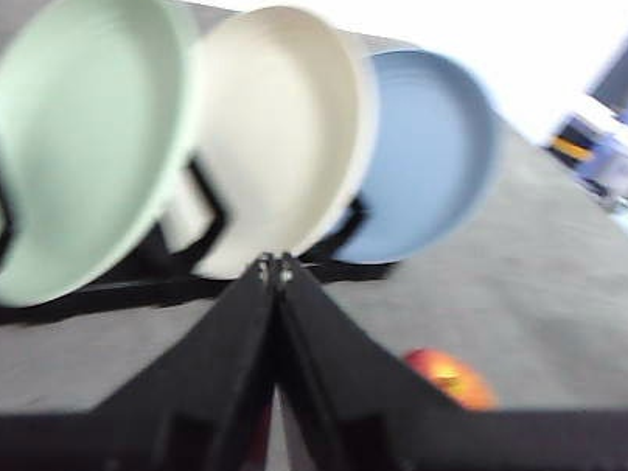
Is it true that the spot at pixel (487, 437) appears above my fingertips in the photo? No.
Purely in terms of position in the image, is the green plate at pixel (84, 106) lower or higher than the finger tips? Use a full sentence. The green plate at pixel (84, 106) is higher in the image.
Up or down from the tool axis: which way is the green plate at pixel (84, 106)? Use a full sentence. In the tool frame, the vertical direction toward the green plate at pixel (84, 106) is down.
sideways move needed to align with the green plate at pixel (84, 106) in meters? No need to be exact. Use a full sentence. Centering the tool tip on the green plate at pixel (84, 106) calls for a sideways translation of 0.12 meters to the left.
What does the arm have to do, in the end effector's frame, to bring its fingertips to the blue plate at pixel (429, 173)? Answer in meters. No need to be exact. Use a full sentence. In the gripper frame, the offset from the fingertips to the blue plate at pixel (429, 173) is 0.12 meters to the right, 0.15 meters down and 0.40 meters forward.
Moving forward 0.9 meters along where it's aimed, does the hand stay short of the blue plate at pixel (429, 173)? No.
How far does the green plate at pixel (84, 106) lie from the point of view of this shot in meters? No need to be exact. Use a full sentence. The green plate at pixel (84, 106) lies at roughly 0.44 meters from the camera.
